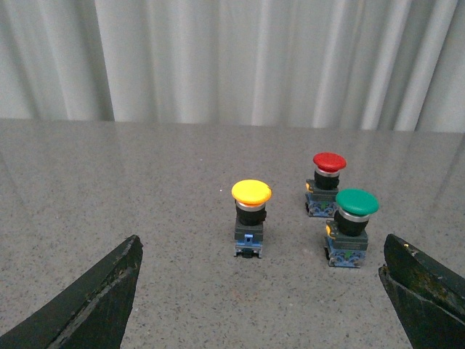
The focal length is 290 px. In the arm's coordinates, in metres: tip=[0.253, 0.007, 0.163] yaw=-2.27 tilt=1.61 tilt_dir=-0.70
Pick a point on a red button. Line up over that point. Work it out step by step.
Red button: at (328, 161)
Going straight down, the gripper lands: below the picture
Error right in the picture ≈ 0.106 m
Error up in the picture ≈ 0.229 m
Picture right, in the arm's axes = (cos(yaw), sin(yaw)) = (cos(-2.27), sin(-2.27)) = (-0.644, -0.765)
Picture up, in the arm's axes = (-sin(yaw), cos(yaw)) = (0.765, -0.644)
Move = error right · picture right + error up · picture up = 0.106 · (-0.644, -0.765) + 0.229 · (0.765, -0.644) = (0.107, -0.229) m
Target = tip + move = (0.253, 0.007) + (0.107, -0.229) = (0.360, -0.222) m
Length of the move = √(0.107² + (-0.229)²) = 0.253 m
Lined up already (within 0.02 m)? 0.253 ≥ 0.02, so no
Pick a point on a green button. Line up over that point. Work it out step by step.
Green button: at (356, 201)
Going straight down, the gripper lands: below the picture
Error right in the picture ≈ 0.108 m
Error up in the picture ≈ 0.145 m
Picture right, in the arm's axes = (cos(yaw), sin(yaw)) = (cos(-2.27), sin(-2.27)) = (-0.644, -0.765)
Picture up, in the arm's axes = (-sin(yaw), cos(yaw)) = (0.765, -0.644)
Move = error right · picture right + error up · picture up = 0.108 · (-0.644, -0.765) + 0.145 · (0.765, -0.644) = (0.041, -0.176) m
Target = tip + move = (0.253, 0.007) + (0.041, -0.176) = (0.294, -0.169) m
Length of the move = √(0.041² + (-0.176)²) = 0.181 m
Lined up already (within 0.02 m)? 0.181 ≥ 0.02, so no
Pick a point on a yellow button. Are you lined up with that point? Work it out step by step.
Yellow button: at (249, 192)
Going straight down, the gripper lands: below the picture
Error right in the picture ≈ 0.011 m
Error up in the picture ≈ 0.163 m
Picture right, in the arm's axes = (cos(yaw), sin(yaw)) = (cos(-2.27), sin(-2.27)) = (-0.644, -0.765)
Picture up, in the arm's axes = (-sin(yaw), cos(yaw)) = (0.765, -0.644)
Move = error right · picture right + error up · picture up = 0.011 · (-0.644, -0.765) + 0.163 · (0.765, -0.644) = (0.118, -0.113) m
Target = tip + move = (0.253, 0.007) + (0.118, -0.113) = (0.371, -0.106) m
Length of the move = √(0.118² + (-0.113)²) = 0.163 m
Lined up (within 0.02 m)? 0.163 ≥ 0.02, so no
